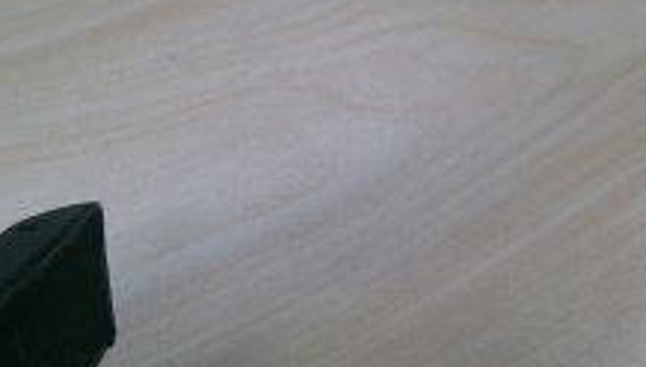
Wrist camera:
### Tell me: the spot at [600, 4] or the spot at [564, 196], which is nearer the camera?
spot at [564, 196]

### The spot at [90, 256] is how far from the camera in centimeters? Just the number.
8.7

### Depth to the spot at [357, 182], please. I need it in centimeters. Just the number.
14.0

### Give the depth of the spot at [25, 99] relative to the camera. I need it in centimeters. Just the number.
14.5

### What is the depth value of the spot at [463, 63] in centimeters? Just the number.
15.5

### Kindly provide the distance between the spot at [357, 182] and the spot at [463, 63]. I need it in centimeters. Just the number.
4.2

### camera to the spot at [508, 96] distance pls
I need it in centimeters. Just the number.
15.1

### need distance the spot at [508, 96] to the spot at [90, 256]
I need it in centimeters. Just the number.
10.3

